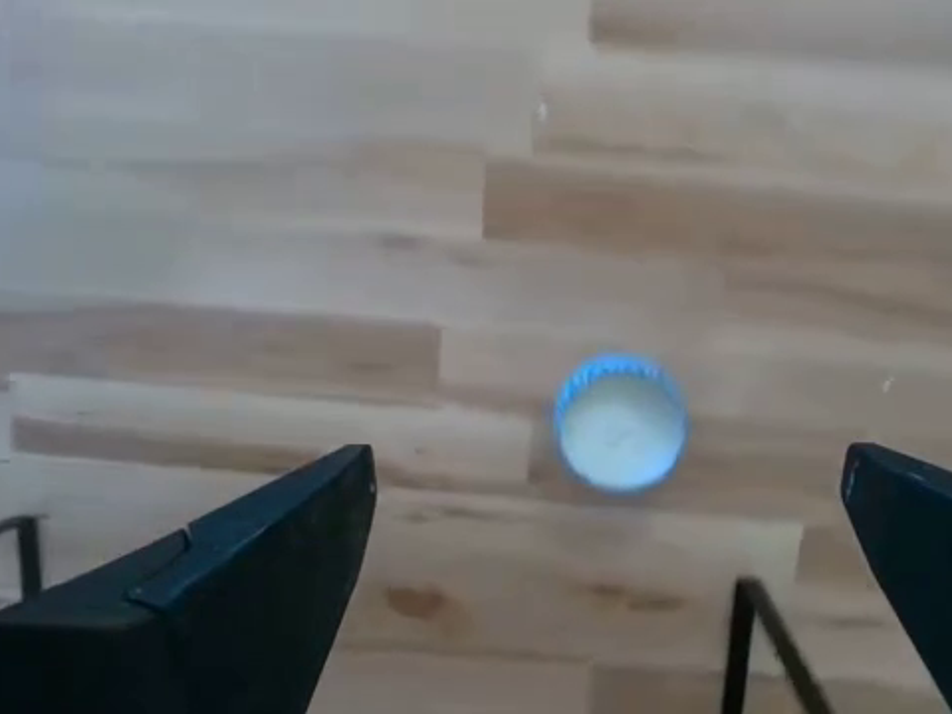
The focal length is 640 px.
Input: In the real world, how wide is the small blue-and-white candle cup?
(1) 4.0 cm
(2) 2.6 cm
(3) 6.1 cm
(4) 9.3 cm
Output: 3
